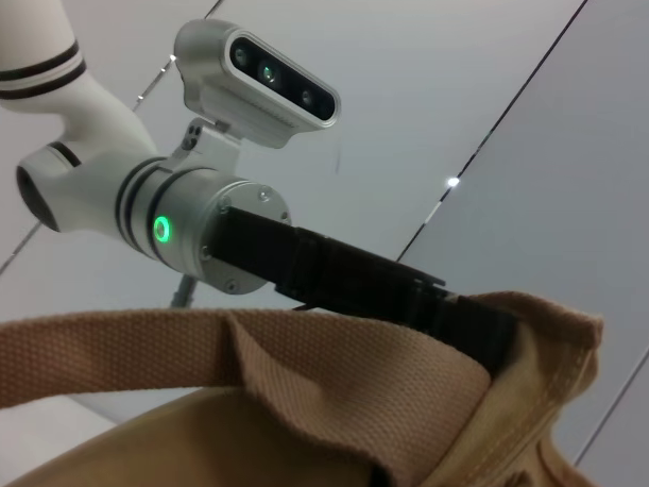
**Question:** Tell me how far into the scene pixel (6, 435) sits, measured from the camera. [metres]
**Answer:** I'd estimate 0.582 metres.

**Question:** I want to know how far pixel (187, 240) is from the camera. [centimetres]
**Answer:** About 27.3 centimetres.

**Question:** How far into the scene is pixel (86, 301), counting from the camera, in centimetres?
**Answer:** The camera is 75.3 centimetres from pixel (86, 301).

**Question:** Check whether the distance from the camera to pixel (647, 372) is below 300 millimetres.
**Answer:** No.

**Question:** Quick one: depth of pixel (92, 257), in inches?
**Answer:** That's 29.4 inches.

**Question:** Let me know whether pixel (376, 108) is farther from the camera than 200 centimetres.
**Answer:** No.

